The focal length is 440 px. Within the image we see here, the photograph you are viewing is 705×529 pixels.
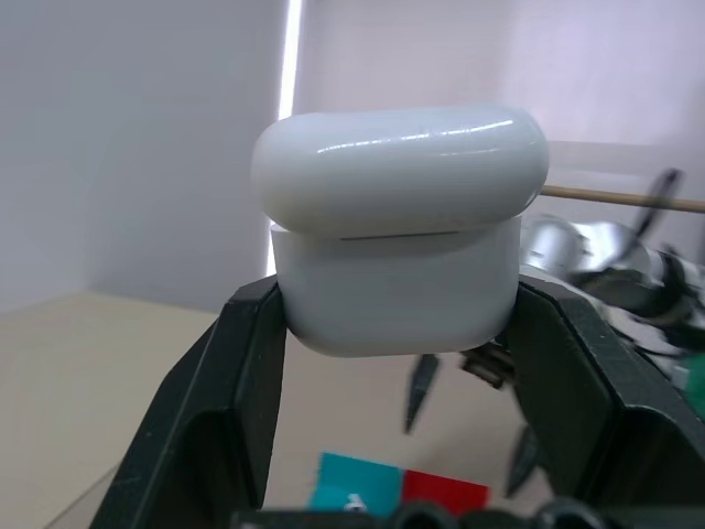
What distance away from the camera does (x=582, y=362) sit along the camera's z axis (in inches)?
2.53

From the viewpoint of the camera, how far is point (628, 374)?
0.202 ft

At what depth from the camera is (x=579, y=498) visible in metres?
0.066

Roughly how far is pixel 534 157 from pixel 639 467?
0.161 feet

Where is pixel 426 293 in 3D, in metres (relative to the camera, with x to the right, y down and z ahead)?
(0.014, 0.005, 0.085)

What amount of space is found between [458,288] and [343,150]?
35 millimetres

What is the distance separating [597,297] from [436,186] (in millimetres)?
298

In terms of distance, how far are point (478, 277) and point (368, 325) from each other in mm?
24

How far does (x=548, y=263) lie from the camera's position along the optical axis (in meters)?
0.283

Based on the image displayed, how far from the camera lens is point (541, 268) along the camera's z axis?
0.281 meters

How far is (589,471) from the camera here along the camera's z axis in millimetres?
64

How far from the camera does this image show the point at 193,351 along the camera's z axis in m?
0.068

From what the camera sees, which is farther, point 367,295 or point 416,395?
point 416,395

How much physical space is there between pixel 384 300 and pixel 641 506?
5.1 cm

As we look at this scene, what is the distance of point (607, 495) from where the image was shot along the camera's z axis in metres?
0.065

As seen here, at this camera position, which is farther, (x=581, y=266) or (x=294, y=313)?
(x=581, y=266)

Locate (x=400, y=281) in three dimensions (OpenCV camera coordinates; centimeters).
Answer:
(0.9, 0.3, 8.4)

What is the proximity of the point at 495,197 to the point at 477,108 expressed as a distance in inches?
0.63

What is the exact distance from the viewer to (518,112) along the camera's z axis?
2.85 inches

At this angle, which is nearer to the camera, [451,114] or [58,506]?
[451,114]

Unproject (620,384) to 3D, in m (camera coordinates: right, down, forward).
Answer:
(0.037, 0.016, 0.060)
